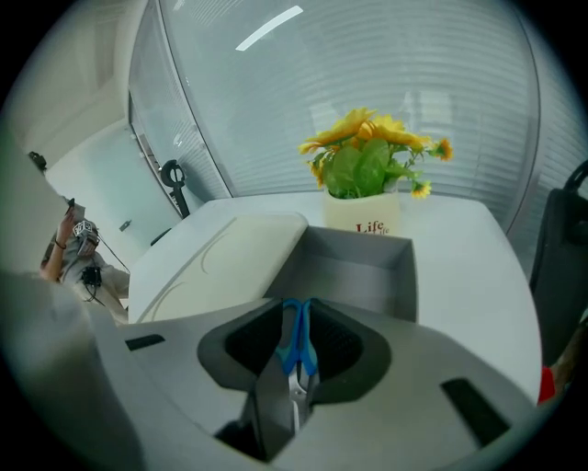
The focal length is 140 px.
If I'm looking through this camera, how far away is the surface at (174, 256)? 364 mm
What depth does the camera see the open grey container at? 151 mm
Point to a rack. Not in this picture
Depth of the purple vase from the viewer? Purple vase not found
